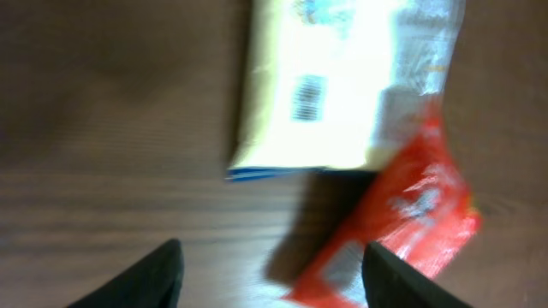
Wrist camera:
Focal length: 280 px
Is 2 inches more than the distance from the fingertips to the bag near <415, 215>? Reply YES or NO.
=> NO
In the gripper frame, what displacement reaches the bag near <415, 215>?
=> right: 3.4 inches, then down: 1.3 inches, then forward: 2.6 inches
